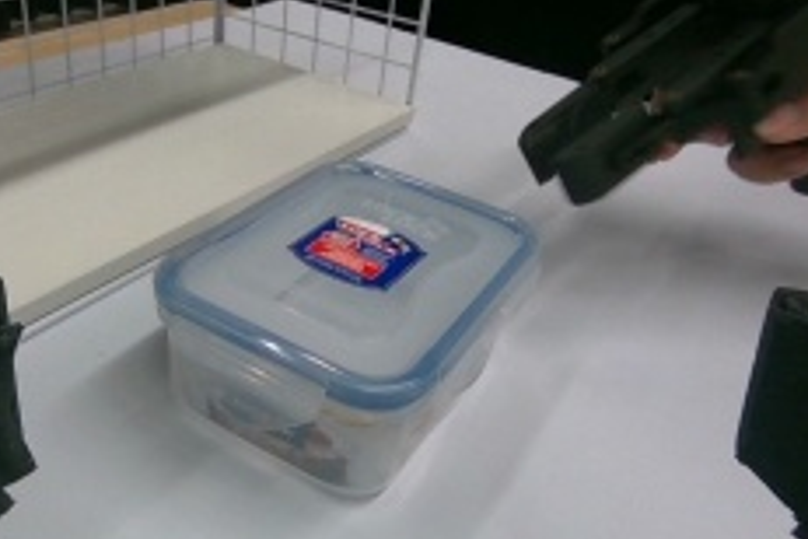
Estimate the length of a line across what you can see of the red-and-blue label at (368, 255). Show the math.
Physical size: about 3.6 cm
Endpoints: (307, 234), (409, 269)
Size in pixels = sqrt((409 - 307)^2 + (269 - 234)^2) = 108 px
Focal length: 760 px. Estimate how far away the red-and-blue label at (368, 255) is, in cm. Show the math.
Depth = focal length * physical size / size in pixels = 760 * 3.6 / 108 = 25.3 cm
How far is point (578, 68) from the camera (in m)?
0.69
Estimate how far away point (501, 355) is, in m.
0.29
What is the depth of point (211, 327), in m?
0.21
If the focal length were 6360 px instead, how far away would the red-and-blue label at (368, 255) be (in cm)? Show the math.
Depth = focal length * physical size / size in pixels = 6360 * 3.6 / 108 = 212.0 cm
